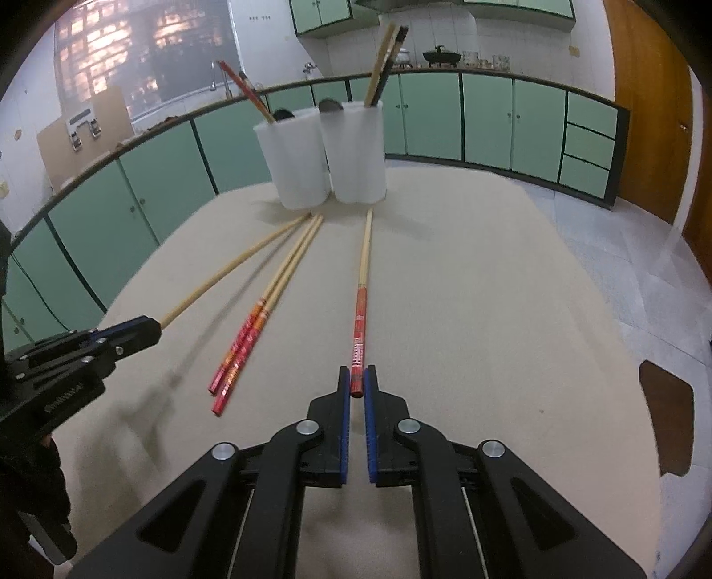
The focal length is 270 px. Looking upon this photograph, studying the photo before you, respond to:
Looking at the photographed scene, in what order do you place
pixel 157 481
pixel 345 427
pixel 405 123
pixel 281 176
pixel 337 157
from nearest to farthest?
1. pixel 345 427
2. pixel 157 481
3. pixel 337 157
4. pixel 281 176
5. pixel 405 123

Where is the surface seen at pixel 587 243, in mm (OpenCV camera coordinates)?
(1166, -300, 984)

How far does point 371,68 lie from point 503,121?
4.848ft

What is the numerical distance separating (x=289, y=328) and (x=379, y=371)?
75 millimetres

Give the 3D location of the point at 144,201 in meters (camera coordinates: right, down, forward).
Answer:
(-1.018, -0.487, 0.951)

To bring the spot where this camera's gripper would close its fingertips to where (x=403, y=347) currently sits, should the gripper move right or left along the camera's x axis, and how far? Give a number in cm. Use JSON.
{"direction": "right", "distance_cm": 2.9}

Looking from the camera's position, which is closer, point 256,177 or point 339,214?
point 339,214

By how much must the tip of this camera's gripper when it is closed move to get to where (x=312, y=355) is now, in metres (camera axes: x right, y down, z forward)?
(-0.030, -0.002, 0.046)

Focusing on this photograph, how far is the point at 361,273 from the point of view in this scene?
0.707 ft

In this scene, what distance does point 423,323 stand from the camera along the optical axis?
18.0cm

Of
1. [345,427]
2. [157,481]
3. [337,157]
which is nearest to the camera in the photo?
[345,427]

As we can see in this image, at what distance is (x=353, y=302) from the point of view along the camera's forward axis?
20.4cm

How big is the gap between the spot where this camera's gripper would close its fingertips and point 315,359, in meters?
0.052

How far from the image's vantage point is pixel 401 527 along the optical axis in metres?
0.094

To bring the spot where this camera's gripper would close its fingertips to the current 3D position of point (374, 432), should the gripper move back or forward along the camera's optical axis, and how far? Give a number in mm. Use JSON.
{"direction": "back", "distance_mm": 48}

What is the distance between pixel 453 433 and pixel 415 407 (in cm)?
2.6

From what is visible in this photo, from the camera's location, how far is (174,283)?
0.271 metres

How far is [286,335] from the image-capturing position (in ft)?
0.624

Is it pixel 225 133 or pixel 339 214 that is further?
pixel 225 133

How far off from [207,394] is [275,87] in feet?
5.935

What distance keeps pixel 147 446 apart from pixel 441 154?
2.221 meters

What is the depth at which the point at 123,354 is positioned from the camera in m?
0.119

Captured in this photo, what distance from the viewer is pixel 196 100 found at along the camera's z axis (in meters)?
1.271

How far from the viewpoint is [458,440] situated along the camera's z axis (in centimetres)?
12.2

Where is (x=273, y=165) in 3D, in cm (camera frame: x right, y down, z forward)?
(-10.2, -16.9, 29.3)

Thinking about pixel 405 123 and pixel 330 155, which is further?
pixel 405 123
